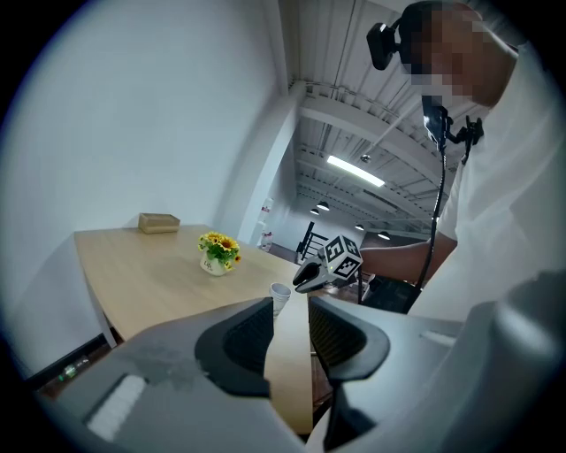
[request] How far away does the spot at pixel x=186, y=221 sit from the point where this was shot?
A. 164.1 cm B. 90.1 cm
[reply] B. 90.1 cm
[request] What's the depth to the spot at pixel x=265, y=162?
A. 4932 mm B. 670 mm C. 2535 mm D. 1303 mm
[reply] D. 1303 mm
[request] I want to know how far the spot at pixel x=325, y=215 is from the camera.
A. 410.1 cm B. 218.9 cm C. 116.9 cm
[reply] A. 410.1 cm
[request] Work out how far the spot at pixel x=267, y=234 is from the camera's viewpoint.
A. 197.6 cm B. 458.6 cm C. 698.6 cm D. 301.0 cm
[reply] D. 301.0 cm
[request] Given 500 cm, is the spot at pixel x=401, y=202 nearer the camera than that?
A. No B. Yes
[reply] B. Yes
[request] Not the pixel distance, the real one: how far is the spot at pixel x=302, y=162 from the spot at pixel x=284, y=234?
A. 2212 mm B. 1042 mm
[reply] A. 2212 mm
